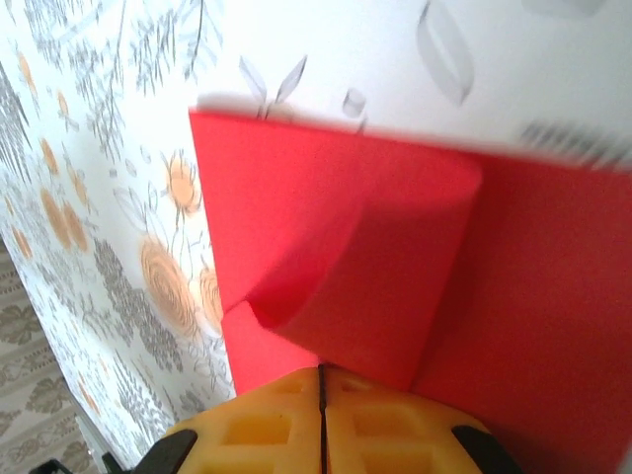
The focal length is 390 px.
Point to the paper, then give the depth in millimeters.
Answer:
(346, 227), 71 millimeters

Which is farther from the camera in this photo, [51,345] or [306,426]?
[51,345]

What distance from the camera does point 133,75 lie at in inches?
4.26

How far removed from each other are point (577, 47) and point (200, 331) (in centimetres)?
13.3

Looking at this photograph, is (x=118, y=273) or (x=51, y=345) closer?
(x=118, y=273)

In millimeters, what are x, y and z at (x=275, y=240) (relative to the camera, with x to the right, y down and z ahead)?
(-10, 1, 87)

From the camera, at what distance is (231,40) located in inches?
2.99

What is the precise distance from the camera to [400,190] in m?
0.061

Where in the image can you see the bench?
[109,148]

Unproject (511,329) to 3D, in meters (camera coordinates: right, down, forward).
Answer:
(0.029, 0.014, 0.057)

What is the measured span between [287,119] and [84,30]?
93mm

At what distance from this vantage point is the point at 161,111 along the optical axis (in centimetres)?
10.4

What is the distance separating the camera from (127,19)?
10.0cm

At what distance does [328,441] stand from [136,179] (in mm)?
109

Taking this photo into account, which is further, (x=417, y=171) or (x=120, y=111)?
(x=120, y=111)

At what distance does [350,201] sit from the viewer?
2.70 inches

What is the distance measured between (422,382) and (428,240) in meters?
0.030

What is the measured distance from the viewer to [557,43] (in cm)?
4.1

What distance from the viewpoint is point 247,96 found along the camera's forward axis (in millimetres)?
79
